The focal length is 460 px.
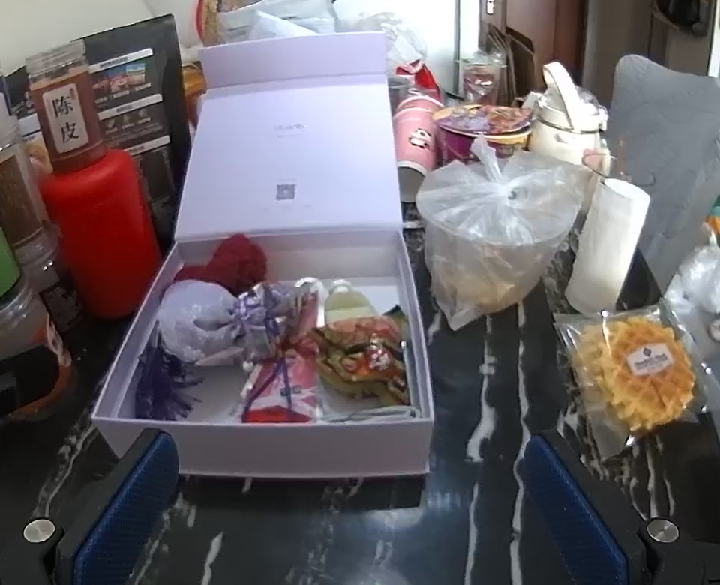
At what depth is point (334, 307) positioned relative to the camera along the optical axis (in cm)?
39.2

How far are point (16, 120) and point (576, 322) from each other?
523 mm

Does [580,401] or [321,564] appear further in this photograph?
[580,401]

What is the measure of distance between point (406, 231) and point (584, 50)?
360.8 cm

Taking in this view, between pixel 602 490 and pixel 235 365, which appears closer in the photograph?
pixel 602 490

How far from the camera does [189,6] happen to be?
759 mm

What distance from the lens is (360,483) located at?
0.288 m

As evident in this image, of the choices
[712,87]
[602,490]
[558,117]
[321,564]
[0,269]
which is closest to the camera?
[602,490]

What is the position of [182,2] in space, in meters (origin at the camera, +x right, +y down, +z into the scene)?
(-0.347, -0.576, 0.736)

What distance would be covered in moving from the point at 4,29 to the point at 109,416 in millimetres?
496

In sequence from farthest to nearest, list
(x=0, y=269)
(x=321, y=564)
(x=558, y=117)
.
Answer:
(x=558, y=117), (x=0, y=269), (x=321, y=564)

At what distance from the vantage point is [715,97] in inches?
20.79

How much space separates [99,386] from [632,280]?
0.549m

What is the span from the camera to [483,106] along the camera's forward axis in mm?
608

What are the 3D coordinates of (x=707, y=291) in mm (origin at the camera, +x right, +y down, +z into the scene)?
(1303, -11, 1376)

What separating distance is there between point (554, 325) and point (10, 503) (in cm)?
49.1

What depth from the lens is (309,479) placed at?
290 millimetres

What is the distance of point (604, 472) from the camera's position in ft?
0.912

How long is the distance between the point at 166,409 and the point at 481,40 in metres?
1.084

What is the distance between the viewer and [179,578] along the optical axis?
9.03 inches

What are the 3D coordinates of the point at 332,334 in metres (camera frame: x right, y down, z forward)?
(-0.020, 0.031, 0.340)

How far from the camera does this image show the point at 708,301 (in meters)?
1.381

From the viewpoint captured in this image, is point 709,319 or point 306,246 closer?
point 306,246
